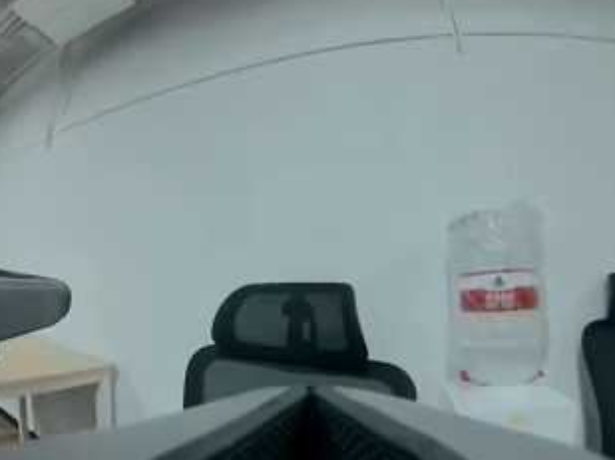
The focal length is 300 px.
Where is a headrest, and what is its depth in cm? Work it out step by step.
Position in the image: (281, 323)
Endpoints: (290, 283), (290, 363)
Size in pixels = 363 − 283 = 80 px
Physical size ≈ 16.7 cm
Distance from the camera = focal length × physical size ÷ size in pixels = 300 × 16.7 ÷ 80 = 62.6 cm
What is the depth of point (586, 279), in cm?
73.0
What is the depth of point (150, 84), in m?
1.411
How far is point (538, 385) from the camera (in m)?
0.592
